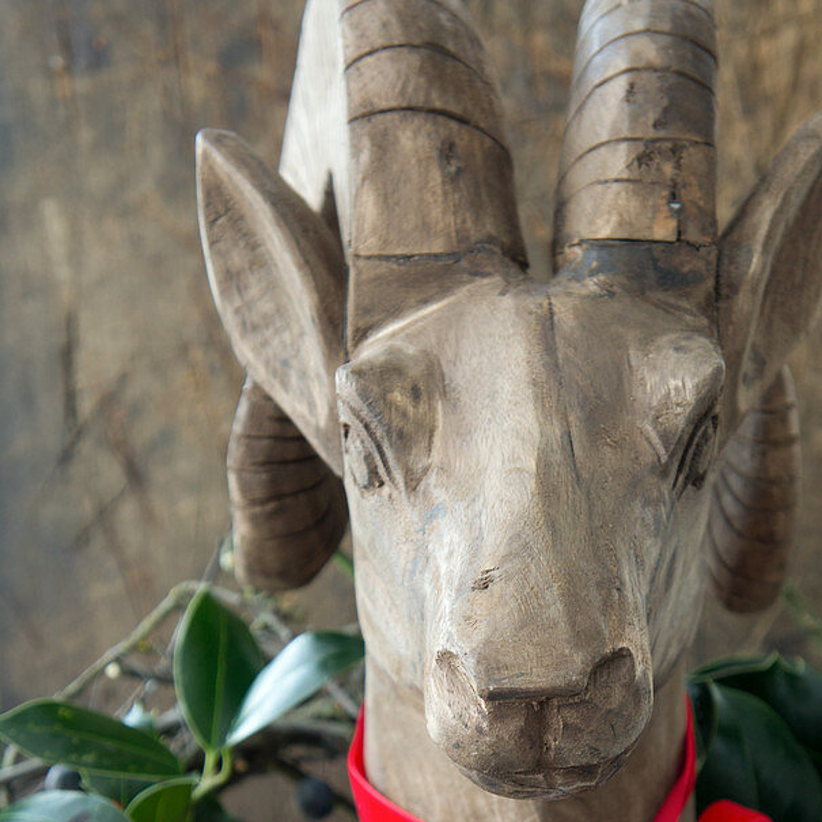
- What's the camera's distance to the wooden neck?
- Roughly 17.3 inches from the viewpoint.
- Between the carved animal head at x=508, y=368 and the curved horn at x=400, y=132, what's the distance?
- I'd say 3.0 inches.
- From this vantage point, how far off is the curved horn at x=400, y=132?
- Its depth is about 17.0 inches.
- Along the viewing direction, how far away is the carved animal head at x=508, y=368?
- That's 15.7 inches.
